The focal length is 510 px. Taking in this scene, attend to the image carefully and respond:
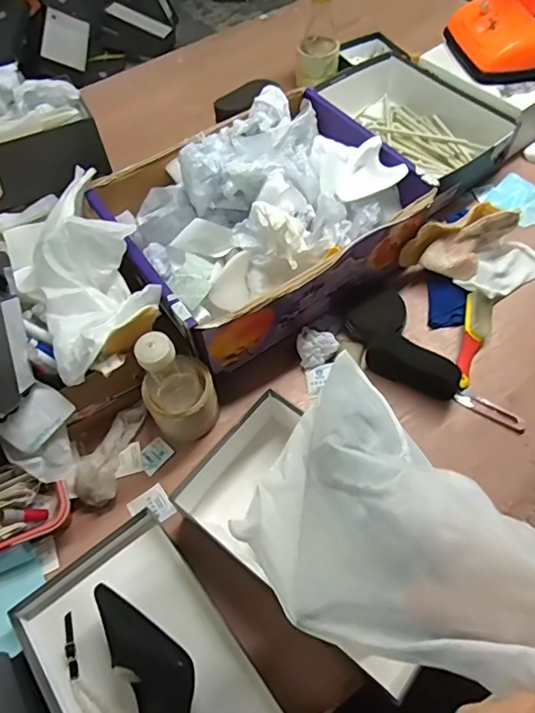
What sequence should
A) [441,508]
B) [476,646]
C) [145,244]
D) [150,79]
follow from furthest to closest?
[150,79], [145,244], [441,508], [476,646]

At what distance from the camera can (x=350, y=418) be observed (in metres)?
0.41

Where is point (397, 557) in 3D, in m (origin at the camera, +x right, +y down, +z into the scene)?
(0.088, 0.137, 0.344)

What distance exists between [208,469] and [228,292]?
24.8 cm

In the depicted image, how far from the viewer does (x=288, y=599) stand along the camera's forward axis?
15.29 inches

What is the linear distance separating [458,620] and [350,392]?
191 millimetres

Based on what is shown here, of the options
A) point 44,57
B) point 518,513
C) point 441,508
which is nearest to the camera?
point 441,508

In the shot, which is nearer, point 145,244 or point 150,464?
point 150,464

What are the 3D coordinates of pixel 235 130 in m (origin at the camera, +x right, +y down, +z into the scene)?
(-0.049, -0.343, 0.769)

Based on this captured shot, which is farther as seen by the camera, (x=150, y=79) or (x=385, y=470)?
(x=150, y=79)

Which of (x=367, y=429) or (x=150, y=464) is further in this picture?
(x=150, y=464)

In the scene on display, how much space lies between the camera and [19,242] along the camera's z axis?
0.73 m

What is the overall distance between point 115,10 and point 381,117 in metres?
1.70

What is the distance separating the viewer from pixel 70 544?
2.025 ft

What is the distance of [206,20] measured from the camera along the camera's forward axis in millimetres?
2391

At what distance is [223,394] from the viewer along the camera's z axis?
2.360ft

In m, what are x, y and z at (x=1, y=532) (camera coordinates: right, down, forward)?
(-0.303, 0.201, 0.578)

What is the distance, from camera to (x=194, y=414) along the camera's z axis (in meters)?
0.62

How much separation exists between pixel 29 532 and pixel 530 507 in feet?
1.96

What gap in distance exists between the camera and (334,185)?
726 mm

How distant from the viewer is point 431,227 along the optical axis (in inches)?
28.75

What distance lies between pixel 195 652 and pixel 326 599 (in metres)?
0.25

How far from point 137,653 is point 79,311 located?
382 mm
